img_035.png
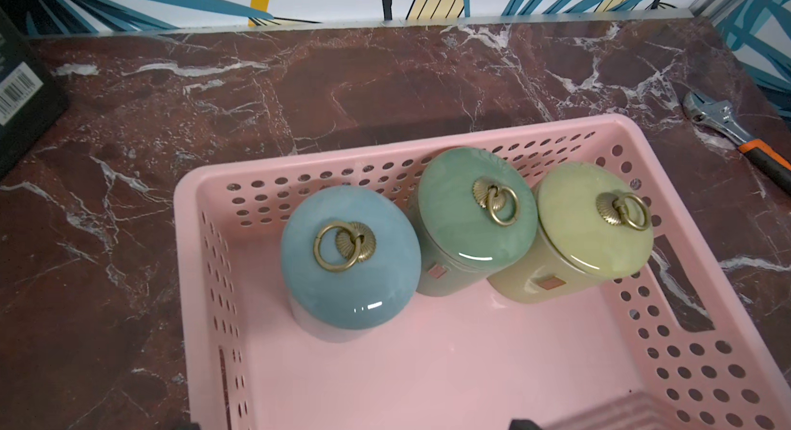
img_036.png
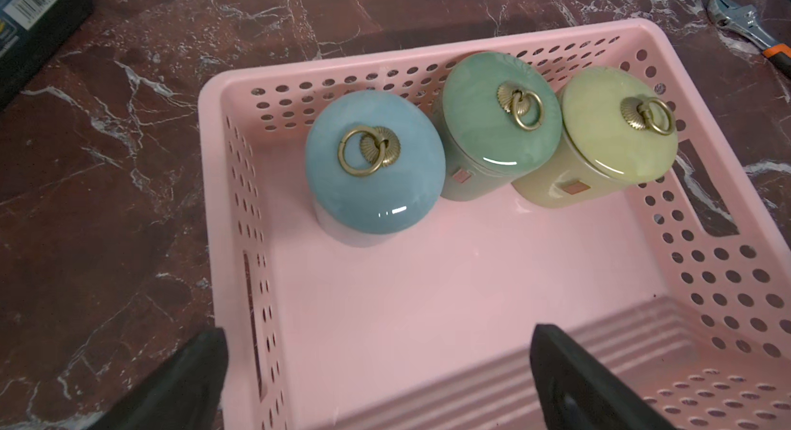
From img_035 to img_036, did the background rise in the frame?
Yes.
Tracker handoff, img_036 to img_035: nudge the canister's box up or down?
Down.
